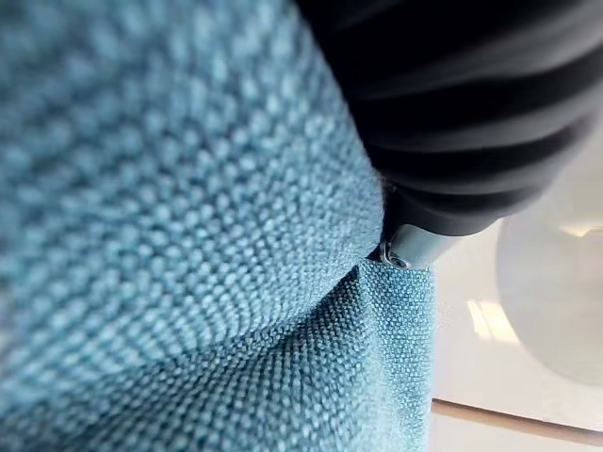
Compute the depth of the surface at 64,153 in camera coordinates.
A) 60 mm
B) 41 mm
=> B) 41 mm
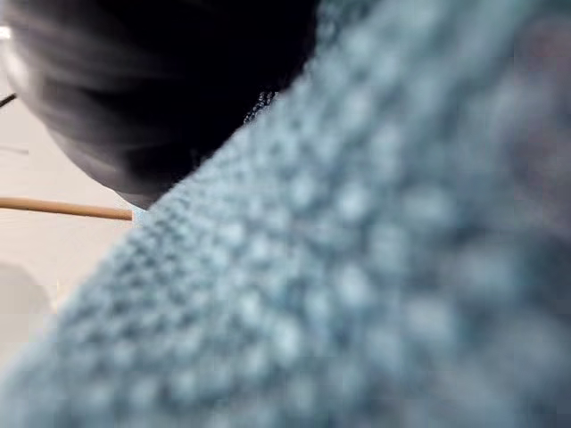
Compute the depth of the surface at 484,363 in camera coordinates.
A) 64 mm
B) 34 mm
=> A) 64 mm
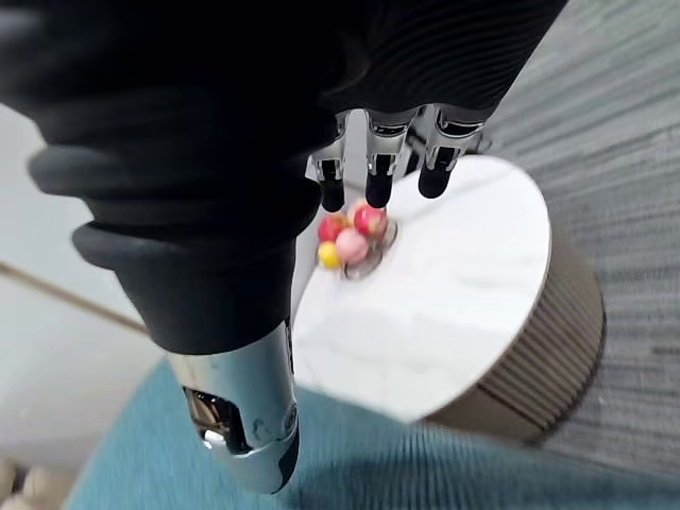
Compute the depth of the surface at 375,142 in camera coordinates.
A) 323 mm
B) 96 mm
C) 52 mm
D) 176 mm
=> D) 176 mm
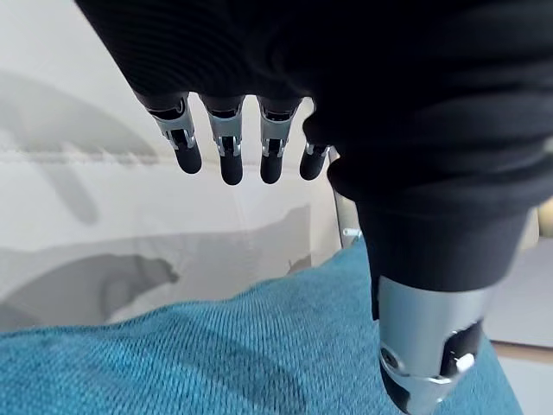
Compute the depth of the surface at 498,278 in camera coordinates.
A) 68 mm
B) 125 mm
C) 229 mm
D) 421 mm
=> A) 68 mm
